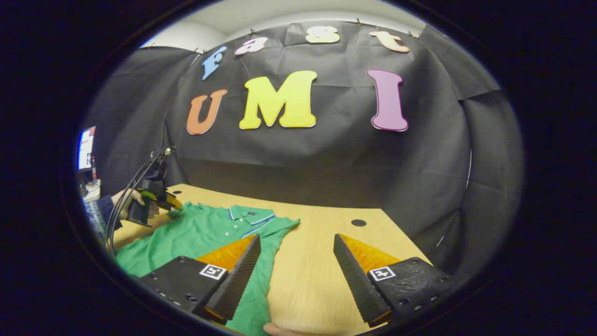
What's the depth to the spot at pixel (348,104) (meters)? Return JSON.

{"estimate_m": 0.509}

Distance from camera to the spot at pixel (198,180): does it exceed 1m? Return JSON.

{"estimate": false}

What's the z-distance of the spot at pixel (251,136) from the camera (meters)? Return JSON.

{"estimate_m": 0.626}

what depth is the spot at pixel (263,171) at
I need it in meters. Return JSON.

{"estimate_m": 0.634}

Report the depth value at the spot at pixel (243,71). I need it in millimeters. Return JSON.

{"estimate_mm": 624}

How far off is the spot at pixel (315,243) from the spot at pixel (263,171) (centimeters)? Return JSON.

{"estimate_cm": 40.4}

